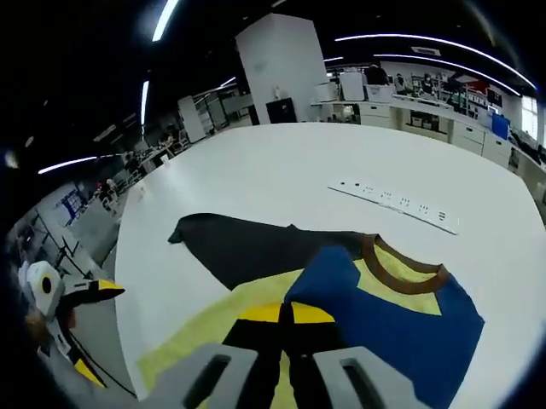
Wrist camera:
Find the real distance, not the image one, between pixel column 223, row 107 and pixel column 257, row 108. About 3.45 metres.
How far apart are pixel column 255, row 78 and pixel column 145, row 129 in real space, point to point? About 4.37 metres.
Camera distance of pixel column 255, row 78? About 2.24 metres.
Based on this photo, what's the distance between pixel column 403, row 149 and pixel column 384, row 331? About 0.58 metres.
